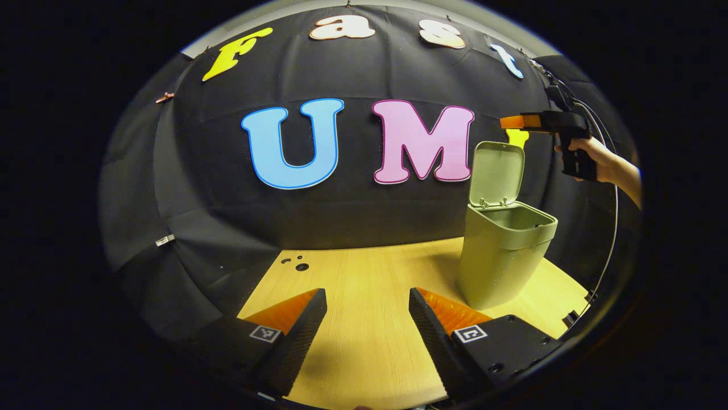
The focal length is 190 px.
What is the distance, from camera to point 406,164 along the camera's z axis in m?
0.561

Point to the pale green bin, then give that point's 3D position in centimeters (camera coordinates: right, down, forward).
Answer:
(503,262), at (28.7, 12.4, 28.2)

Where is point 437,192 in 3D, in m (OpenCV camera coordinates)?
(0.258, -0.071, 0.611)

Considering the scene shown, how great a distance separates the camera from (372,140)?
0.520 m

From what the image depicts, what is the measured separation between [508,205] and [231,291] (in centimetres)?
104.8

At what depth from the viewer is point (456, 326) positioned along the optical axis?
75 mm

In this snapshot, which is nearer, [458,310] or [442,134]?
[458,310]

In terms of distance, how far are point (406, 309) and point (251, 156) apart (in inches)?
27.17

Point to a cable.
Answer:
(613, 240)

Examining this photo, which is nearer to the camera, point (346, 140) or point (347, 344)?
point (347, 344)

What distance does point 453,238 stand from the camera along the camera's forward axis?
726 millimetres

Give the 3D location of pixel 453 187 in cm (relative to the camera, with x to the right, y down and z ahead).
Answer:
(32.2, -9.2, 60.6)

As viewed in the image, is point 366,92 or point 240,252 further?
point 240,252

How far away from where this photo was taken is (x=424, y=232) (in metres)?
0.694

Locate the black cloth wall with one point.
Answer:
(353, 216)

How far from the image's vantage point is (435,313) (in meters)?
0.096

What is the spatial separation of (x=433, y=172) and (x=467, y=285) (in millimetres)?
421

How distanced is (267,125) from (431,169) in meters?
0.557

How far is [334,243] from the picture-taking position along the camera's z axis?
69.2 cm

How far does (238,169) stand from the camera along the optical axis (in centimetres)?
49.3

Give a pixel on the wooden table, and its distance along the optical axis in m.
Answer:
(364, 341), 0.318 m
